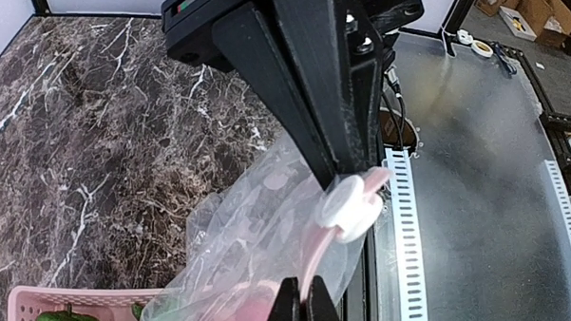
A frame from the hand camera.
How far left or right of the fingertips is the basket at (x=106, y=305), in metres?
0.218 metres to the left
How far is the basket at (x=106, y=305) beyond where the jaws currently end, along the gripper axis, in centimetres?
about 10.9 centimetres
